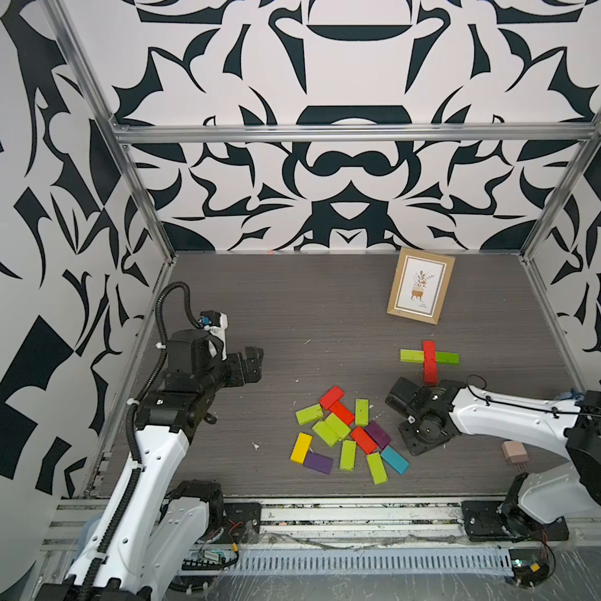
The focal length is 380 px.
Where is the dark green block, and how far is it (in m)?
(445, 357), 0.981 m
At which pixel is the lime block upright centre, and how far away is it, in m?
(361, 403), 0.903 m
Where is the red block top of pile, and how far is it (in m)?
(335, 393), 0.927 m
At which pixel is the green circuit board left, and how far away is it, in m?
(199, 557), 0.697 m
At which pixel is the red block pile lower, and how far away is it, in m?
(358, 434), 0.861 m
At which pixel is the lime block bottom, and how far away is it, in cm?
(376, 465), 82.3 cm
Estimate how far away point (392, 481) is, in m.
0.809
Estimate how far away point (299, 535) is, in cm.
74.3
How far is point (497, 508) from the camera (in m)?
0.767
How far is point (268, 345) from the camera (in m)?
1.019
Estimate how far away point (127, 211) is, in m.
1.029
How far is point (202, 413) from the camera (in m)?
0.578
